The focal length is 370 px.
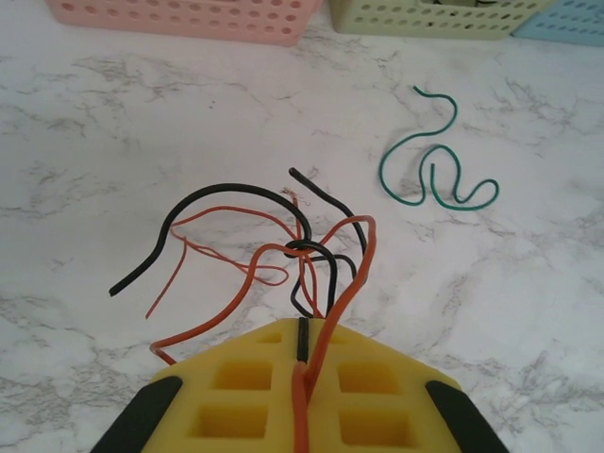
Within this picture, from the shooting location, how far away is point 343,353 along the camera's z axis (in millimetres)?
73

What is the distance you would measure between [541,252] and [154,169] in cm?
35.7

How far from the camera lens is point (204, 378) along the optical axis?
64mm

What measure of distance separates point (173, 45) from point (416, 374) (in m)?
0.32

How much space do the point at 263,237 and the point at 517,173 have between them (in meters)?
0.26

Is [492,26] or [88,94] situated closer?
[88,94]

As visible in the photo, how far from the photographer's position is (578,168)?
38.4 centimetres

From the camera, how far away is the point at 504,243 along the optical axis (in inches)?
13.47

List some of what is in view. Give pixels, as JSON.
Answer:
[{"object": "loose green cable", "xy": [432, 180]}]

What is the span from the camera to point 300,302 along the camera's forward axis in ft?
0.94

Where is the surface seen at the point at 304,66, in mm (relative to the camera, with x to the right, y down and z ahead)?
(4, -142, 329)

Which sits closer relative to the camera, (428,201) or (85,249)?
(85,249)

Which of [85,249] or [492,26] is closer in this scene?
[85,249]

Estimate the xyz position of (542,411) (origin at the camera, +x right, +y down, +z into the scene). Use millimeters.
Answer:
(210, 162, 317)

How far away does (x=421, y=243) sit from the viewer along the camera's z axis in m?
0.32

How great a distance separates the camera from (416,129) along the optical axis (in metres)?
0.34

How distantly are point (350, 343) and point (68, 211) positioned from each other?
0.835 feet

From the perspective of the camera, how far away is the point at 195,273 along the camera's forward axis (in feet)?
0.89
